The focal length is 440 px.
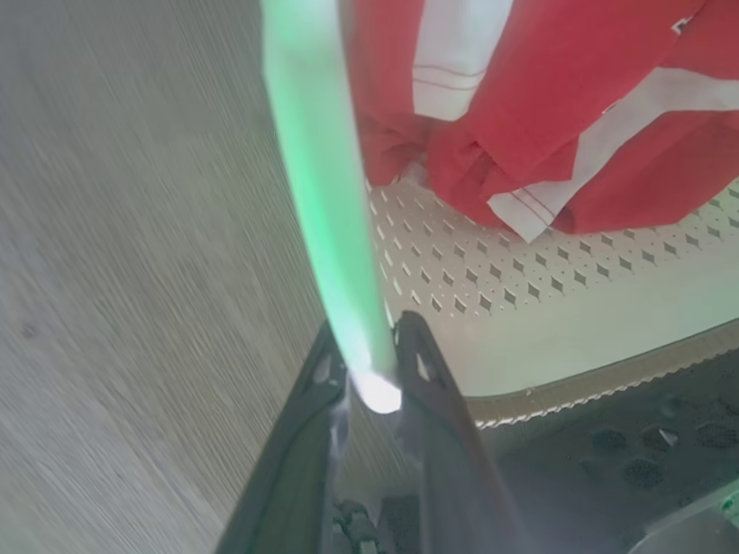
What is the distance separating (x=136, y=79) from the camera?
264 mm

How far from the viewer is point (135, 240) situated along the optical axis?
0.30 meters

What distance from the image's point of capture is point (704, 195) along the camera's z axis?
200 millimetres

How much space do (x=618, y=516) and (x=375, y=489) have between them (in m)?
0.18

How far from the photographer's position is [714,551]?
0.923ft

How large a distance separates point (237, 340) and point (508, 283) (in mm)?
216

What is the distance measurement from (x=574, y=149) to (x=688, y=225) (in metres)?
0.08

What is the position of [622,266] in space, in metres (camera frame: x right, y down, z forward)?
(0.116, -0.005, 0.199)

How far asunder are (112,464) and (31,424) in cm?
6.5

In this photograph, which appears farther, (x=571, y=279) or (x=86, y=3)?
(x=86, y=3)

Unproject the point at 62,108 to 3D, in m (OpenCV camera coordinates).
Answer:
(-0.183, -0.100, 0.264)

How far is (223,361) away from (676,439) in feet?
1.12

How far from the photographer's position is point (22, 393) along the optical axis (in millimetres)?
323

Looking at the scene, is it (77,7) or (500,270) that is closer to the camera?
(500,270)

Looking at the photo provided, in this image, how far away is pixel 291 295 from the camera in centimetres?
32.9

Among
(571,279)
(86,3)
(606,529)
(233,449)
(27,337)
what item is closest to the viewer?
(571,279)

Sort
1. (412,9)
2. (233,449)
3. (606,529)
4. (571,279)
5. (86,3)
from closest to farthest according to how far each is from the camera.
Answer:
1. (412,9)
2. (571,279)
3. (86,3)
4. (606,529)
5. (233,449)

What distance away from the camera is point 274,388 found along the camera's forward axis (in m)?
0.35

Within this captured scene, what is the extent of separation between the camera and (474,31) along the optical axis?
0.456 feet

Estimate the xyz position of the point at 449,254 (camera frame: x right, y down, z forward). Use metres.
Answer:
(0.036, -0.010, 0.202)

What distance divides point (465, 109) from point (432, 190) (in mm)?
58

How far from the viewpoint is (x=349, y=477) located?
14.40 inches
